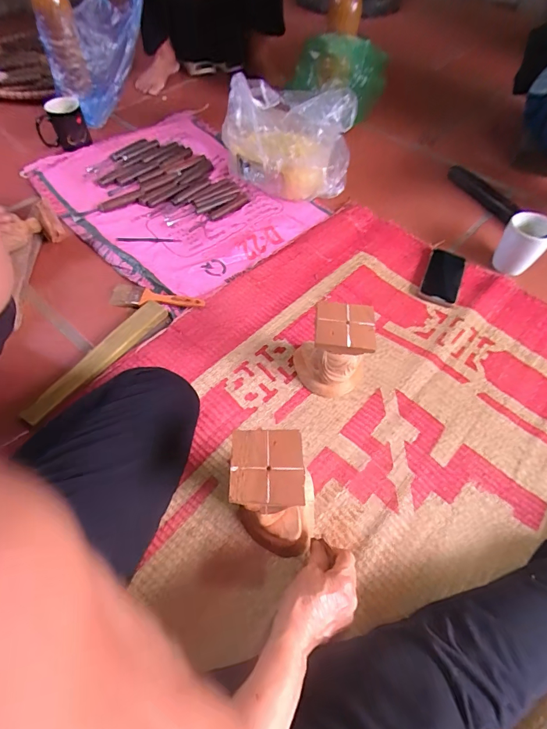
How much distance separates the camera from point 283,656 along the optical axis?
14.00 inches

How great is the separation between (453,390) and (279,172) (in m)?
0.57

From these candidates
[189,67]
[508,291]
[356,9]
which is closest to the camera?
[508,291]

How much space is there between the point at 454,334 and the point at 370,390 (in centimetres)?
20.4

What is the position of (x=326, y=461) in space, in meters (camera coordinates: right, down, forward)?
(0.080, 0.145, 0.573)

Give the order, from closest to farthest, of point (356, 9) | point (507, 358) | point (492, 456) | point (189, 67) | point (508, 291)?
point (492, 456) < point (507, 358) < point (508, 291) < point (356, 9) < point (189, 67)

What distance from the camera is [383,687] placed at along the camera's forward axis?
35.0 centimetres

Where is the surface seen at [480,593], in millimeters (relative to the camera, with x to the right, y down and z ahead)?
(245, 271, 451)

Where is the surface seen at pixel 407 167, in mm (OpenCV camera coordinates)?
(363, -537, 1037)

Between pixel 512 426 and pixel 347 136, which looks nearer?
pixel 512 426

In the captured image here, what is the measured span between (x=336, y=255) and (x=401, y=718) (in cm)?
70.6

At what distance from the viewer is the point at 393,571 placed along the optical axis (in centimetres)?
50.0

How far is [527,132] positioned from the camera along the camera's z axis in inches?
36.50

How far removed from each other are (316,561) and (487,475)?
0.30 m

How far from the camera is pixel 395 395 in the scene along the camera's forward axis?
63.5cm

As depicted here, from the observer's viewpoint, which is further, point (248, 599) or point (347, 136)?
point (347, 136)

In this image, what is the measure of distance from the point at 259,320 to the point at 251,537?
36.5cm

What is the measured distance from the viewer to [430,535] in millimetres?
523

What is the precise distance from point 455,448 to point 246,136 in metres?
0.74

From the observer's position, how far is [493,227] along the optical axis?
0.85 metres

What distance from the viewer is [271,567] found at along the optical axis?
19.61 inches

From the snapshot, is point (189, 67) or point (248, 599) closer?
point (248, 599)

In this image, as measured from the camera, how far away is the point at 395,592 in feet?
1.60
